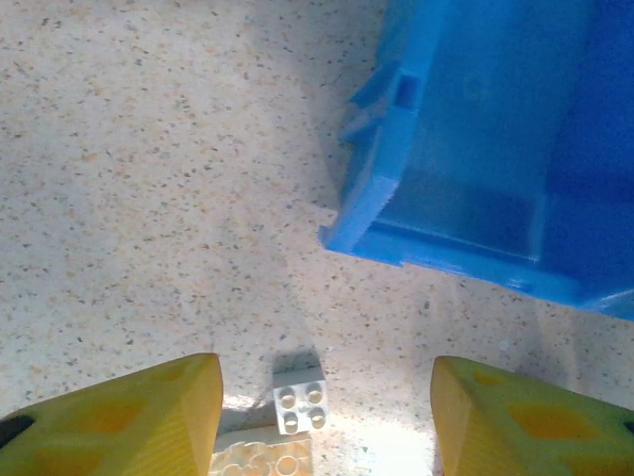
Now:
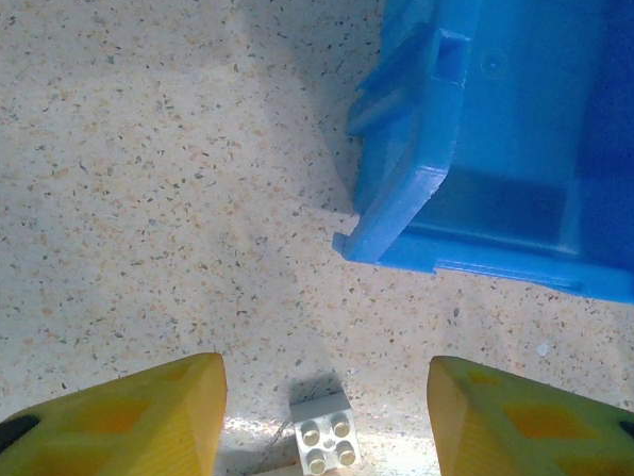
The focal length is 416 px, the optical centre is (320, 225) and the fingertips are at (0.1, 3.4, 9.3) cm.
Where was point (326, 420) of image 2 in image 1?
[302, 387]
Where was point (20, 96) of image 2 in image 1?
[60, 89]
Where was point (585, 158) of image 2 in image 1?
[554, 176]
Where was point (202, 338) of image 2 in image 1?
[200, 308]
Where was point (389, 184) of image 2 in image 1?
[358, 188]
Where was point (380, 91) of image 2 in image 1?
[365, 105]
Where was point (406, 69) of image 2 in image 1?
[384, 92]
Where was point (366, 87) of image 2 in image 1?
[356, 101]
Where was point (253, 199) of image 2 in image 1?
[253, 191]
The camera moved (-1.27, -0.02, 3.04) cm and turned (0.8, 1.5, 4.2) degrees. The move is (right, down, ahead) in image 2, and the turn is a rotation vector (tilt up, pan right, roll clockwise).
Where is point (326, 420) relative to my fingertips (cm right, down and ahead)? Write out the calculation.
Same point in image 1: (302, 387)
Lens distortion: small
With the camera's turn undone = (302, 387) rotated by (-0.8, -1.5, -4.2) degrees = (303, 395)
Parallax in y = 395 - 420 = -25 px
Pixels from centre = 395 - 225 = 170 px
Depth = (focal length * move down - pixels from centre * move ahead) / parallax = (416 * (-0.02) - 170 * 3.04) / (-25) = (-8.32 - 516.8) / (-25) = -525.12 / (-25) = 21.0 cm
Right of the camera = (x - centre x) * depth / focal length = (326 - 320) * 21.0 / 416 = 0.3 cm
Down from the camera = (y - centre y) * depth / focal length = (420 - 225) * 21.0 / 416 = 9.8 cm
Offset = (right, down, depth) - fingertips = (0.3, 9.8, 21.0) - (0.1, 3.4, 9.3) = (0.2, 6.4, 11.7) cm
Between the fingers? no
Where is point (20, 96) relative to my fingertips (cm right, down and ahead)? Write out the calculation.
Same point in image 1: (60, 89)
Lens distortion: small
With the camera's turn undone = (60, 89) rotated by (-0.8, -1.5, -4.2) degrees = (36, 113)
Parallax in y = 113 - 96 = 17 px
Pixels from centre = 113 - 225 = -112 px
Depth = (focal length * move down - pixels from centre * move ahead) / parallax = (416 * (-0.02) - (-112) * 3.04) / 17 = (-8.32 - (-340.48)) / 17 = 332.16 / 17 = 19.5 cm
Right of the camera ≈ -14.3 cm
Down from the camera ≈ -6.1 cm
Offset = (right, down, depth) - fingertips = (-14.3, -6.1, 19.5) - (0.1, 3.4, 9.3) = (-14.4, -9.5, 10.2) cm
Between the fingers? no
